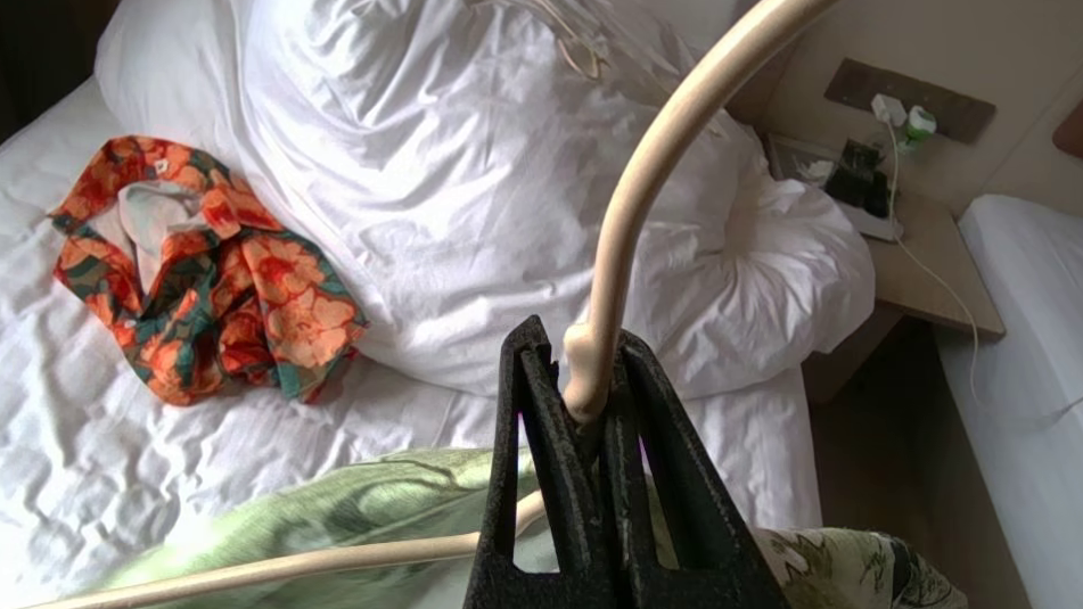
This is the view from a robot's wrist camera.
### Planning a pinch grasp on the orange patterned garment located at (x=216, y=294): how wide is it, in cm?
roughly 22.8 cm

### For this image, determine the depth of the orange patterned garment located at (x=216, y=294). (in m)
About 0.772 m from the camera.

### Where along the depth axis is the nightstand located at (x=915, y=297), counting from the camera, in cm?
The depth is 139.8 cm.

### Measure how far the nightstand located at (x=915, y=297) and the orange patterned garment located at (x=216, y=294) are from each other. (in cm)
124.5 cm or so.

